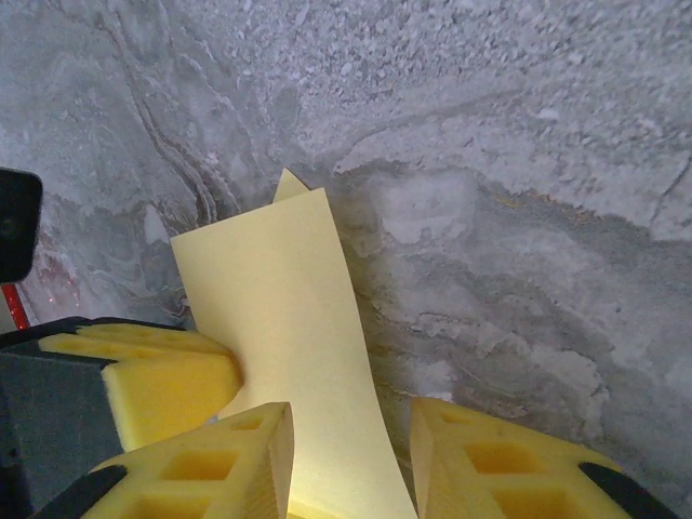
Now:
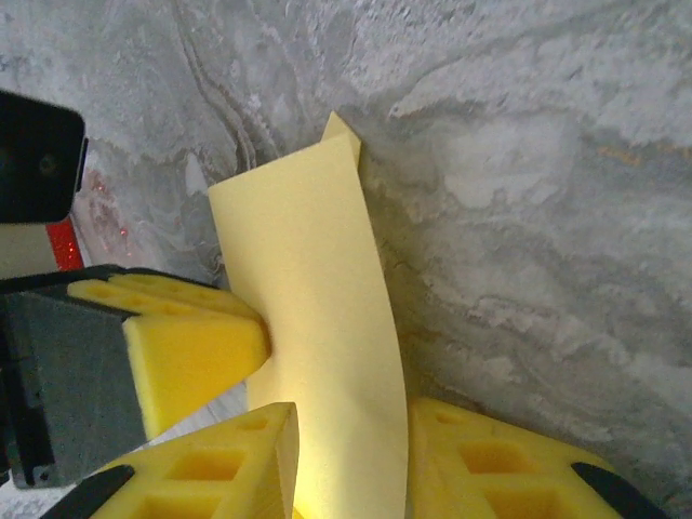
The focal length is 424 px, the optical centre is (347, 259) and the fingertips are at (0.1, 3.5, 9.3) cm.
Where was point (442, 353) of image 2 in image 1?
[394, 363]
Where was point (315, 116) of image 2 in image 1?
[269, 171]
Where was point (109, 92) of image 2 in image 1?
[56, 147]
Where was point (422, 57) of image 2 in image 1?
[356, 127]
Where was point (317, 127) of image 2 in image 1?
[272, 181]
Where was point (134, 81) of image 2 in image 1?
[85, 138]
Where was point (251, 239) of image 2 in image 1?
[216, 281]
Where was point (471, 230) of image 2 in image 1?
[407, 261]
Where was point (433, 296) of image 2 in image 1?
[382, 317]
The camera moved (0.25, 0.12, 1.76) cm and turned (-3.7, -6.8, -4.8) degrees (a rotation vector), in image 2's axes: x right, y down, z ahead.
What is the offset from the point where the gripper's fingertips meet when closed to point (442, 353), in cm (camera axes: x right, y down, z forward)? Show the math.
Same point in image 1: (394, 363)
Lens distortion: small
Without the rotation = (394, 363) rotated by (3.7, 6.8, 4.8) degrees = (437, 342)
Disparity in y = 342 - 353 = -11 px
Pixels from centre = 342 - 259 = 83 px
Depth = (focal length * move down - pixels from centre * move ahead) / disparity = (424 * 0.12 - 83 * 1.76) / (-11) = (50.88 - 146.08) / (-11) = -95.2 / (-11) = 8.7 cm
Right of the camera = (x - centre x) * depth / focal length = (442 - 347) * 8.7 / 424 = 1.9 cm
Down from the camera = (y - centre y) * depth / focal length = (353 - 259) * 8.7 / 424 = 1.9 cm
From the fingertips = (right, down, depth) - fingertips = (1.9, 1.9, 8.7) - (0.1, 3.5, 9.3) = (1.8, -1.6, -0.6) cm
Would closing now pinch that exact spot? maybe
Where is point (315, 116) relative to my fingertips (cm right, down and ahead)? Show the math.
Same point in image 1: (269, 171)
Lens distortion: small
Without the rotation = (269, 171) rotated by (3.7, 6.8, 4.8) degrees = (328, 139)
Disparity in y = 139 - 116 = 23 px
Pixels from centre = 139 - 259 = -120 px
Depth = (focal length * move down - pixels from centre * move ahead) / disparity = (424 * 0.12 - (-120) * 1.76) / 23 = (50.88 - (-211.2)) / 23 = 262.08 / 23 = 11.4 cm
Right of the camera = (x - centre x) * depth / focal length = (315 - 347) * 11.4 / 424 = -0.9 cm
Down from the camera = (y - centre y) * depth / focal length = (116 - 259) * 11.4 / 424 = -3.8 cm
From the fingertips = (right, down, depth) - fingertips = (-0.9, -3.8, 11.4) - (0.1, 3.5, 9.3) = (-1.0, -7.3, 2.1) cm
Would closing now pinch that exact spot? no
